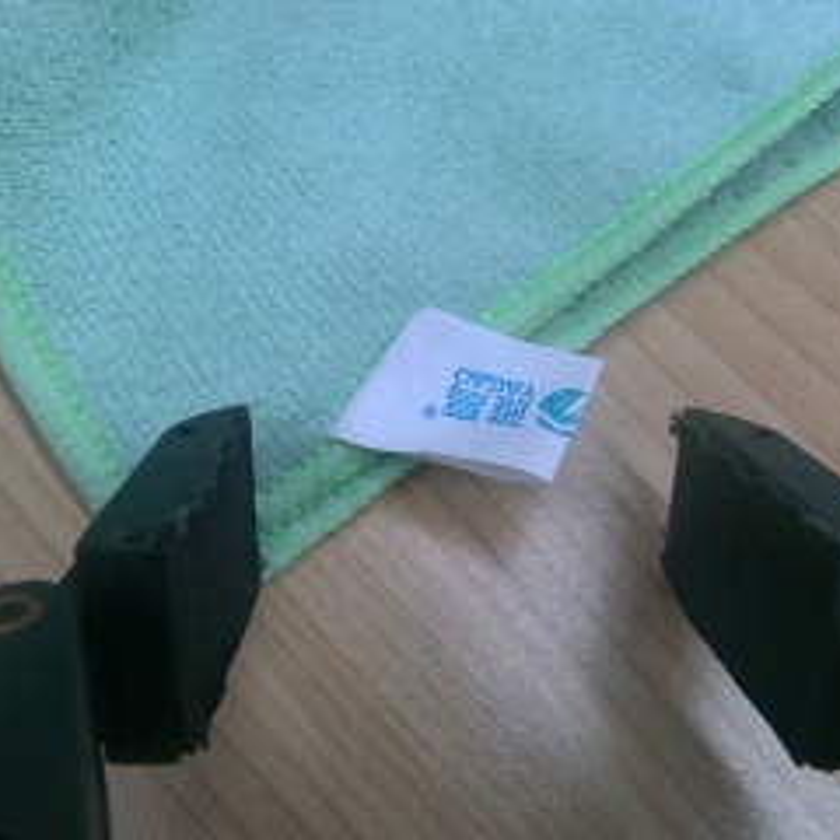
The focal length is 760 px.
What is the camera-relative position of the white tag, in mm, with the axes x right, y up, z backward? (10, 3, -100)
